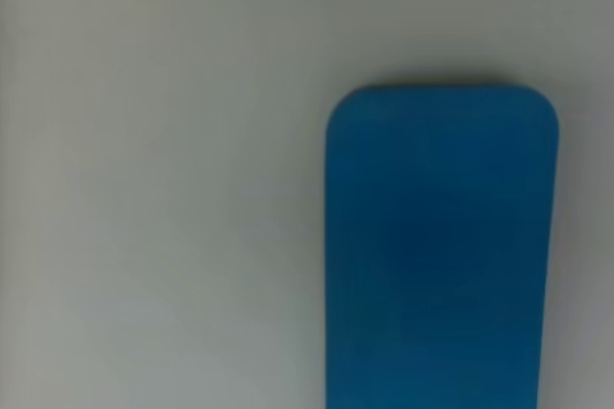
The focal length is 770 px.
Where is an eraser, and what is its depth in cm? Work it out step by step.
Pixel: (441, 305)
Opposite edges: (326, 304), (542, 314)
Size in pixels = √((542 − 326)² + (314 − 304)²) = 216 px
True size ≈ 4.9 cm
Distance = focal length × true size ÷ size in pixels = 770 × 4.9 ÷ 216 = 17.5 cm
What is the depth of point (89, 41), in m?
0.183
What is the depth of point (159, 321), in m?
0.200
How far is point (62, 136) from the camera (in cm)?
18.9
